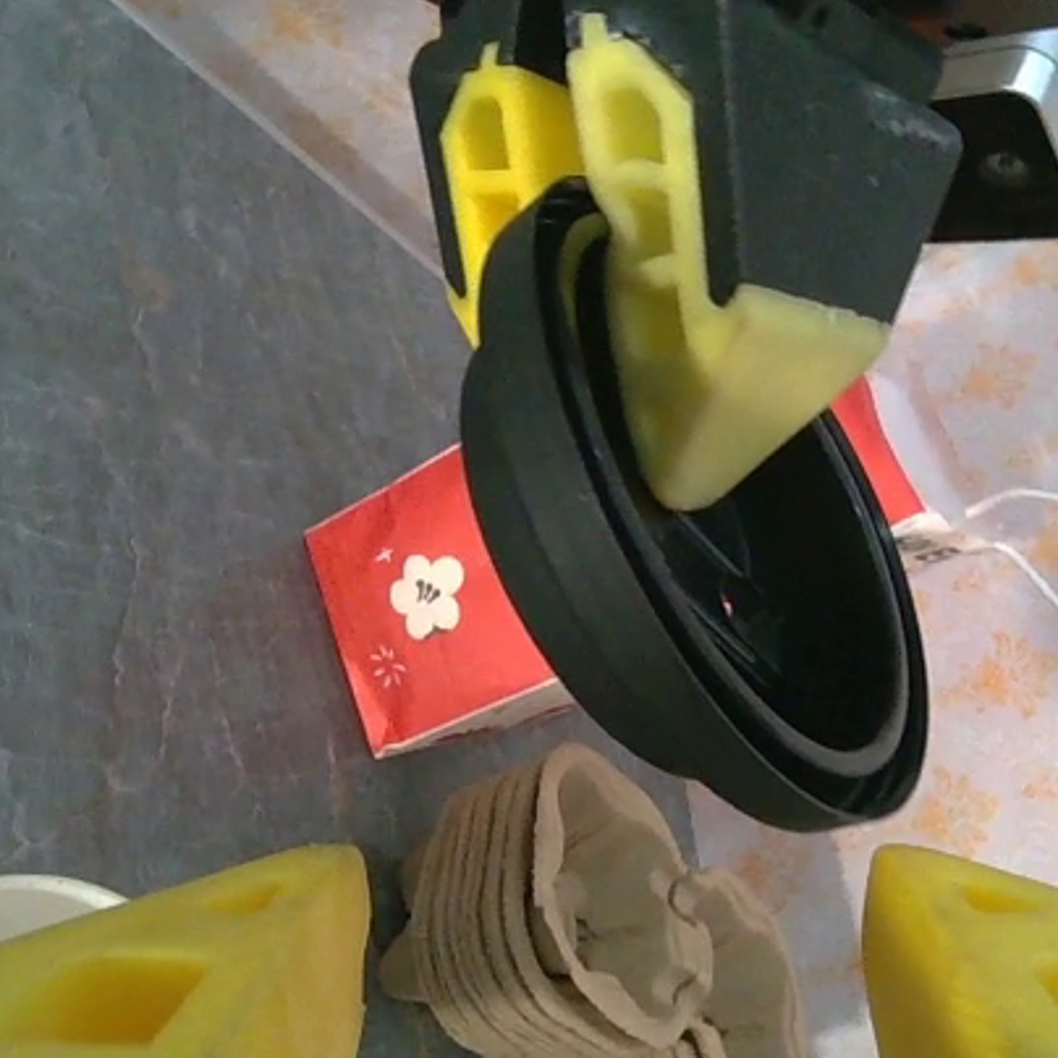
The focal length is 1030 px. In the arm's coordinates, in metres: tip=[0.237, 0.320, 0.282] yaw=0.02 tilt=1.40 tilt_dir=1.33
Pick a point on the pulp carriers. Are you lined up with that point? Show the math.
Pulp carriers: pixel (608, 991)
Going straight down, the gripper lands: left of the picture
Error right in the picture ≈ 0.231 m
Error up in the picture ≈ 0.101 m
Picture right, in the arm's axes = (cos(yaw), sin(yaw)) = (cos(0.02), sin(0.02)) = (1.000, 0.020)
Picture up, in the arm's axes = (-sin(yaw), cos(yaw)) = (-0.020, 1.000)
Move = error right × picture right + error up × picture up = 0.231 × (1.000, 0.020) + 0.101 × (-0.020, 1.000) = (0.229, 0.106) m
Target = tip + move = (0.237, 0.320) + (0.229, 0.106) = (0.466, 0.426) m
Distance to move = √(0.229² + 0.106²) = 0.252 m
Lined up (within 0.02 m)? 0.252 ≥ 0.02, so no
